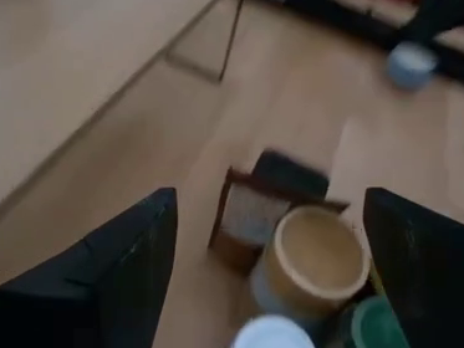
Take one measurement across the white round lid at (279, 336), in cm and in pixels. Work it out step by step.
Physical size ~ 3.7 cm
Opposite edges: (236, 336), (307, 336)
Size in the image = 307 - 236 = 71 px
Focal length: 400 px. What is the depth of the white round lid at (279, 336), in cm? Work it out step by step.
Distance from the camera = focal length * physical size / size in the image = 400 * 3.7 / 71 = 20.8 cm
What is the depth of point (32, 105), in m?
0.218
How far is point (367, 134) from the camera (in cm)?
48.7
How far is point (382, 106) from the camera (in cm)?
53.2
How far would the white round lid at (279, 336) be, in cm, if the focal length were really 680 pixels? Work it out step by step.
Distance from the camera = focal length * physical size / size in the image = 680 * 3.7 / 71 = 35.4 cm
